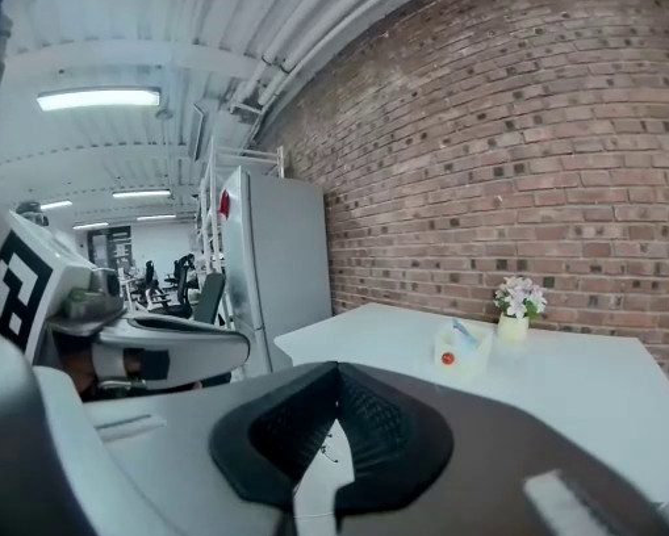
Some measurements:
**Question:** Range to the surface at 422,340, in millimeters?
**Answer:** About 610mm.

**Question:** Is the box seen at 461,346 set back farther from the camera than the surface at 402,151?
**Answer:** No.

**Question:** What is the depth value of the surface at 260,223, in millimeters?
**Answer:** About 957mm.

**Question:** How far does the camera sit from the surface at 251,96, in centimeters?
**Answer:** About 139.3cm.

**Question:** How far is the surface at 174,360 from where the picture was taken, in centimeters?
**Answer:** About 9.5cm.

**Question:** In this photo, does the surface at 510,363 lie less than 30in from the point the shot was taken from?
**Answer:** Yes.

